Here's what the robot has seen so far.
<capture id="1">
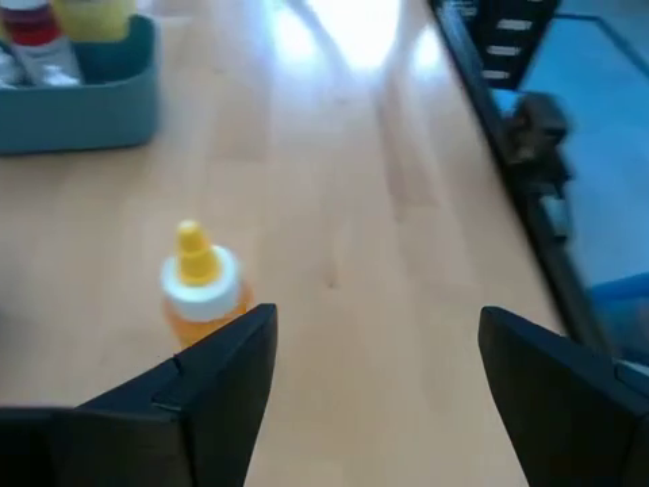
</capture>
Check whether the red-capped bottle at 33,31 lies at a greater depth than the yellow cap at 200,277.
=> Yep.
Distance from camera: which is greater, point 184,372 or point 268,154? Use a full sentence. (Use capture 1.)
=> Of point 184,372 and point 268,154, the camera is farther from point 268,154.
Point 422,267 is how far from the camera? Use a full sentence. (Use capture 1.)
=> Point 422,267 has a depth from the camera of 29.2 cm.
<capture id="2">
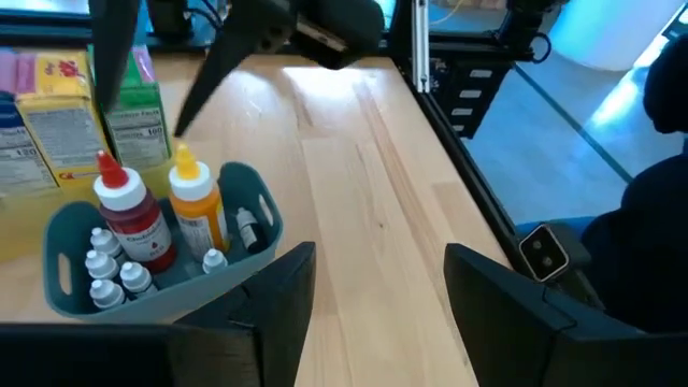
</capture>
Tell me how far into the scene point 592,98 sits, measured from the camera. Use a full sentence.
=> Relative to the camera, point 592,98 sits at a depth of 249.0 cm.
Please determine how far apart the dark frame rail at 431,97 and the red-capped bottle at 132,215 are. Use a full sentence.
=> The dark frame rail at 431,97 and the red-capped bottle at 132,215 are 44.4 cm apart.
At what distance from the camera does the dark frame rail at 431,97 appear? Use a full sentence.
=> Looking through the camera, the dark frame rail at 431,97 is about 54.0 cm away.
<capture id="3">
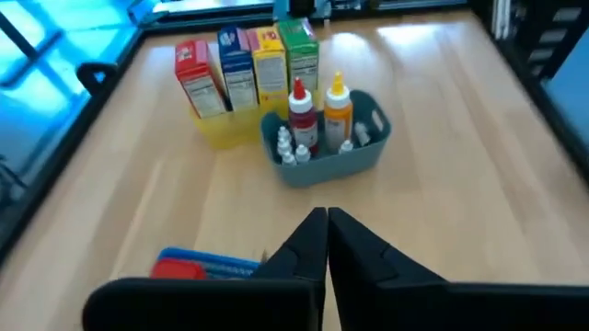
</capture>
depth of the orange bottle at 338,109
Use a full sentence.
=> Seen from the camera, the orange bottle at 338,109 lies at a depth of 35.4 cm.
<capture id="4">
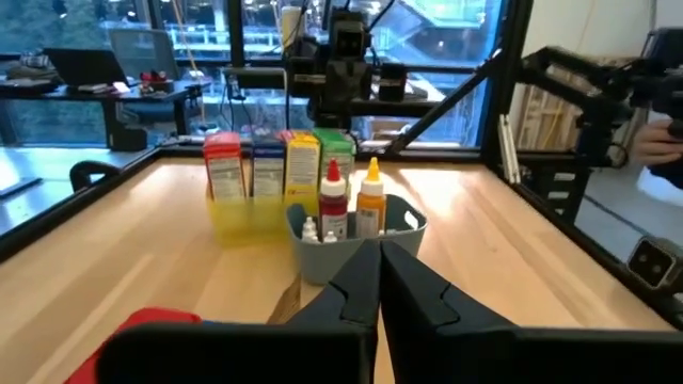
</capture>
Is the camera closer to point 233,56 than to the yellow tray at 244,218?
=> Nope.
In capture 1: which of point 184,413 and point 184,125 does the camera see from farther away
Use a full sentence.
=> Comparing point 184,125 and point 184,413, the more distant object is point 184,125.
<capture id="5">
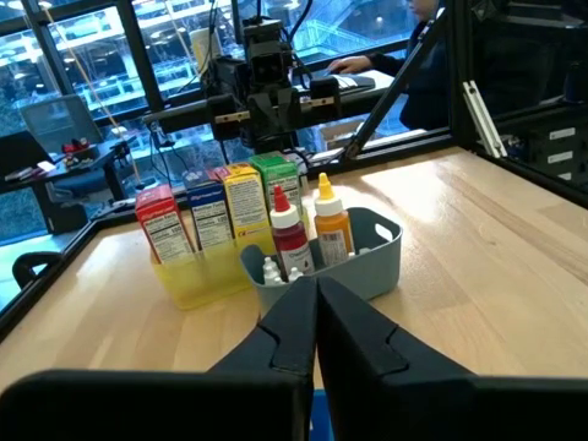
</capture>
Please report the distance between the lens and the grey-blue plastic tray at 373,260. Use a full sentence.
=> From the viewpoint of this photo, the grey-blue plastic tray at 373,260 is 36.7 cm away.
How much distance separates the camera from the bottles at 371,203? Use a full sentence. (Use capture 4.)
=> The image puts the bottles at 371,203 at a depth of 39.4 cm.
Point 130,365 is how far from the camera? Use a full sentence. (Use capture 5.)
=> Relative to the camera, point 130,365 sits at a depth of 37.7 cm.
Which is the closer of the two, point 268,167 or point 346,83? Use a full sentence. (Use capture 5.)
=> Of point 268,167 and point 346,83, the lower depth value goes to point 268,167.
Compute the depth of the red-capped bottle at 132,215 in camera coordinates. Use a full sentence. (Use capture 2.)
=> The red-capped bottle at 132,215 lies at roughly 23.8 cm from the camera.
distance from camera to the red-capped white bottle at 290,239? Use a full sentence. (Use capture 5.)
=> The depth of the red-capped white bottle at 290,239 is 39.0 cm.
